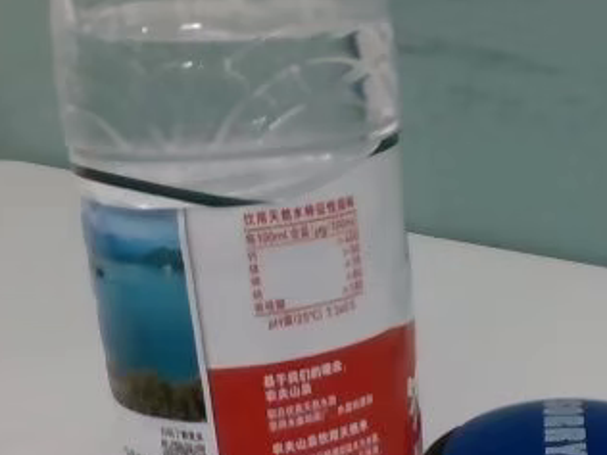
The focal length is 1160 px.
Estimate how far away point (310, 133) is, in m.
0.209
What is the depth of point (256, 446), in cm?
22.1
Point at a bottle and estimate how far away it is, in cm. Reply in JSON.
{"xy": [227, 70], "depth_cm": 20.2}
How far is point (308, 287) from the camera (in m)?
0.215
